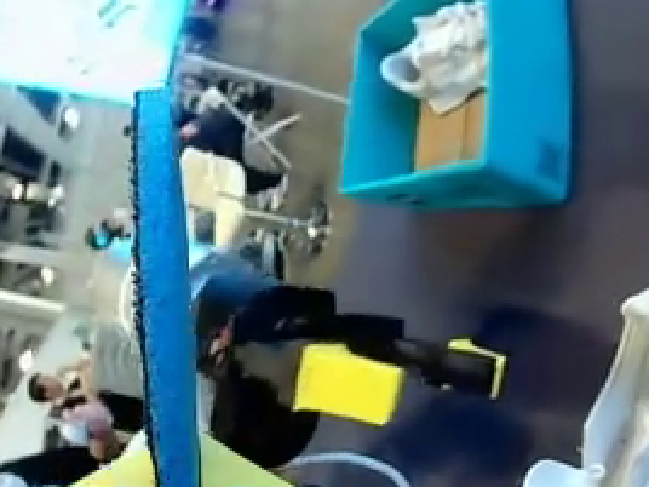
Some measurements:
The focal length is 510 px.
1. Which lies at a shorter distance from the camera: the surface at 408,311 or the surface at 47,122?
The surface at 408,311
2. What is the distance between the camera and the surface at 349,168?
~84 centimeters
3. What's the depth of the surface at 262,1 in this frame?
~546 centimeters
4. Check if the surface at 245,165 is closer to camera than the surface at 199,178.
No
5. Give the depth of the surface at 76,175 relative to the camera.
~634 centimeters
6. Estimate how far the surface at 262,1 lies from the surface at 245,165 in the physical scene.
~263 centimeters
